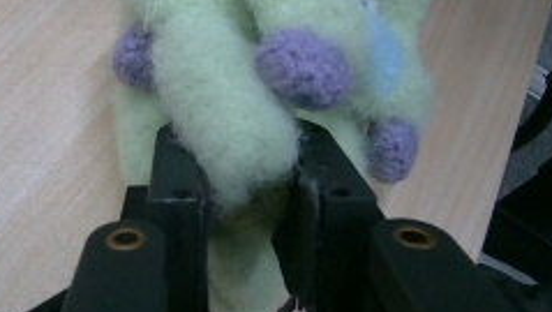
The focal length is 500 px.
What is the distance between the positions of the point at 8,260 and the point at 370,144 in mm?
82

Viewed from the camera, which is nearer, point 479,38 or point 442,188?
point 442,188

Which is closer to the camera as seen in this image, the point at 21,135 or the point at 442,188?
the point at 21,135

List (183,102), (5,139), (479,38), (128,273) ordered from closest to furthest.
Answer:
(128,273)
(183,102)
(5,139)
(479,38)

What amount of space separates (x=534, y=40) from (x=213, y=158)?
174mm

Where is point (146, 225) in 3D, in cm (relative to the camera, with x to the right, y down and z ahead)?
(-1.8, 1.0, 7.0)

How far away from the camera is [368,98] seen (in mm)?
98

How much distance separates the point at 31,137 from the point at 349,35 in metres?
0.081

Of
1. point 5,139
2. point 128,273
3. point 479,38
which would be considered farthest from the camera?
point 479,38

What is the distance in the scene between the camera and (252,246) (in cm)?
9.6

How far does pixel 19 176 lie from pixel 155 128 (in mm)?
38

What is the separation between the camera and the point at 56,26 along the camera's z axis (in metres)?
0.131

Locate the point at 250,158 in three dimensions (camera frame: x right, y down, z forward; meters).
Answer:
(-0.004, 0.000, 0.079)

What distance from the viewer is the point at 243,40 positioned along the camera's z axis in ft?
0.284

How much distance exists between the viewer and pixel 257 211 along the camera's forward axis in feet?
0.290

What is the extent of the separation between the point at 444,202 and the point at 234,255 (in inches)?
3.41

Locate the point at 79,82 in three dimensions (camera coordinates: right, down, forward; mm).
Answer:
(-53, -20, 128)

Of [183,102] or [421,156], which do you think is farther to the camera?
[421,156]

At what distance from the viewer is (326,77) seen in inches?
3.19

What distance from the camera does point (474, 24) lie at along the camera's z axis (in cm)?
19.9

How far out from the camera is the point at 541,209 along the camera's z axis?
432mm

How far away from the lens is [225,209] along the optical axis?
0.085 m

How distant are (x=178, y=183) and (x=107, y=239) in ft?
0.047
